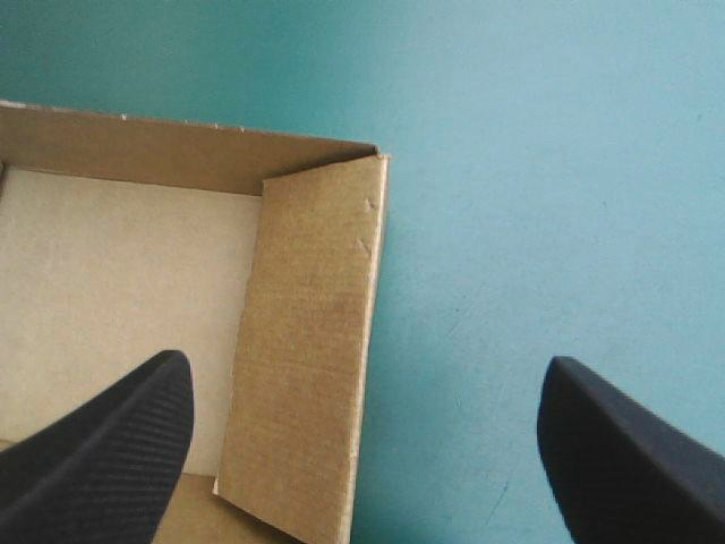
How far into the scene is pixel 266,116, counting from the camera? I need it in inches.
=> 15.3 in
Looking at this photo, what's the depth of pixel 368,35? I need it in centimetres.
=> 39.8 cm
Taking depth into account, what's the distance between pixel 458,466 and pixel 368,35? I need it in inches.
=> 11.5 in
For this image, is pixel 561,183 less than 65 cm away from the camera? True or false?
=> true
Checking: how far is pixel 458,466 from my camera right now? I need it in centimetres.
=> 33.5 cm
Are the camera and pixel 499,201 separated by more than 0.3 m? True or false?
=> true
